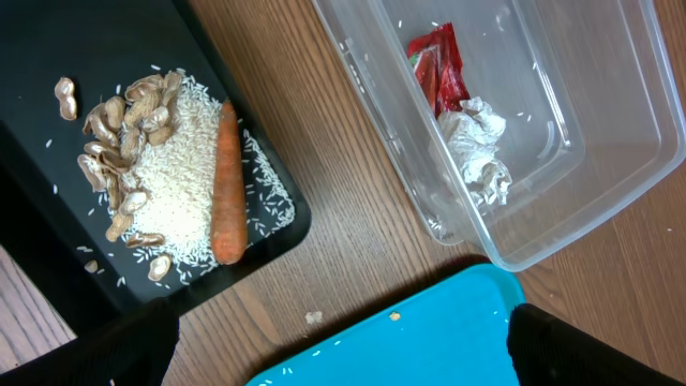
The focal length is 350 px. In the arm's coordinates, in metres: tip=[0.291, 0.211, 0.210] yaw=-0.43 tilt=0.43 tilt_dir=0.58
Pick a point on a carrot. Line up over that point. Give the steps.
Carrot: pixel (229, 228)
Going straight down, the gripper lands at: (285, 210)
Error right in the picture ≈ -0.043 m
Error up in the picture ≈ -0.009 m
Picture right, in the arm's axes = (cos(yaw), sin(yaw)) = (cos(-0.43), sin(-0.43)) = (0.909, -0.417)
Picture up, in the arm's axes = (-sin(yaw), cos(yaw)) = (0.417, 0.909)
Move = error right · picture right + error up · picture up = -0.043 · (0.909, -0.417) + (-0.009) · (0.417, 0.909) = (-0.043, 0.010) m
Target = tip + move = (0.291, 0.211) + (-0.043, 0.010) = (0.248, 0.221) m
Distance to move = √((-0.043)² + 0.010²) = 0.044 m
Lined up before moving (within 0.02 m)? 0.044 ≥ 0.02, so no
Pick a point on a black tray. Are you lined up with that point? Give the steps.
Black tray: pixel (93, 42)
Going straight down, the gripper lands at: (285, 210)
Error right in the picture ≈ -0.139 m
Error up in the picture ≈ 0.129 m
Picture right, in the arm's axes = (cos(yaw), sin(yaw)) = (cos(-0.43), sin(-0.43)) = (0.909, -0.417)
Picture up, in the arm's axes = (-sin(yaw), cos(yaw)) = (0.417, 0.909)
Move = error right · picture right + error up · picture up = -0.139 · (0.909, -0.417) + 0.129 · (0.417, 0.909) = (-0.073, 0.175) m
Target = tip + move = (0.291, 0.211) + (-0.073, 0.175) = (0.218, 0.386) m
Distance to move = √((-0.073)² + 0.175²) = 0.190 m
Lined up (within 0.02 m)? 0.190 ≥ 0.02, so no
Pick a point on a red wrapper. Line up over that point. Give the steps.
Red wrapper: pixel (432, 48)
Going straight down, the gripper lands at: (285, 210)
Error right in the picture ≈ 0.120 m
Error up in the picture ≈ 0.137 m
Picture right, in the arm's axes = (cos(yaw), sin(yaw)) = (cos(-0.43), sin(-0.43)) = (0.909, -0.417)
Picture up, in the arm's axes = (-sin(yaw), cos(yaw)) = (0.417, 0.909)
Move = error right · picture right + error up · picture up = 0.120 · (0.909, -0.417) + 0.137 · (0.417, 0.909) = (0.166, 0.074) m
Target = tip + move = (0.291, 0.211) + (0.166, 0.074) = (0.457, 0.285) m
Distance to move = √(0.166² + 0.074²) = 0.182 m
Lined up before moving (within 0.02 m)? 0.182 ≥ 0.02, so no
